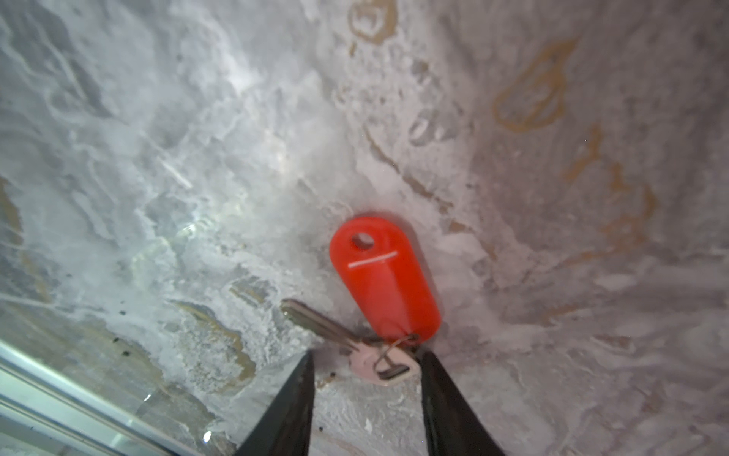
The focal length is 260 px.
How much distance separates the camera from the keys at pixel column 384, row 284? I need it in inches.
Answer:
roughly 2.8 in
How much greater is the camera distance to the surface at column 512, row 361 than to the surface at column 534, row 115? I need it in inches.
Answer:
roughly 1.6 in
Along the viewing direction, how far away is the surface at column 250, row 314? I need it in inches.
Answer:
roughly 3.3 in
Is the surface at column 288, row 220 in front of the surface at column 567, row 429, as seen from the camera? Yes or no?
Answer:
yes
